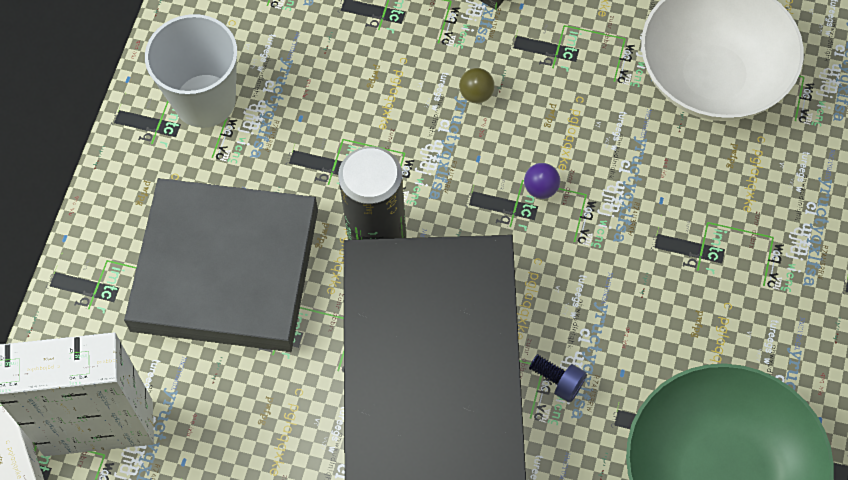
distance camera the bolt at <560, 377>
(in cm) Answer: 133cm
Check whether the distance from the camera to the box at <222, 265> exceeds 50cm. (yes/no) Answer: yes
Quick sanity check: the ball at <542, 180> more than 80cm out from the camera? (yes/no) Answer: yes
